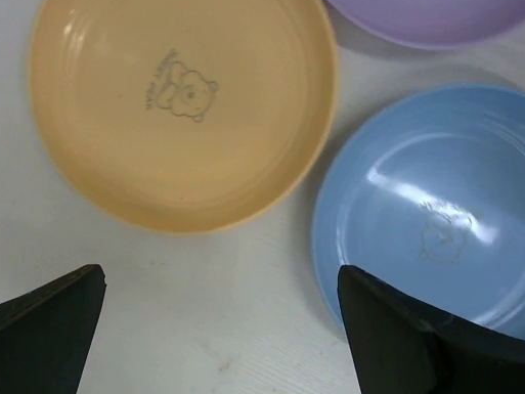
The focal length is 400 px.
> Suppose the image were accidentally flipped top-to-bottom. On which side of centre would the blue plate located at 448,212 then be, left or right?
Right
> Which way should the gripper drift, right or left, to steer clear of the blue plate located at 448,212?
Left
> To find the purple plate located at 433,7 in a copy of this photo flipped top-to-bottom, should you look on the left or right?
Right
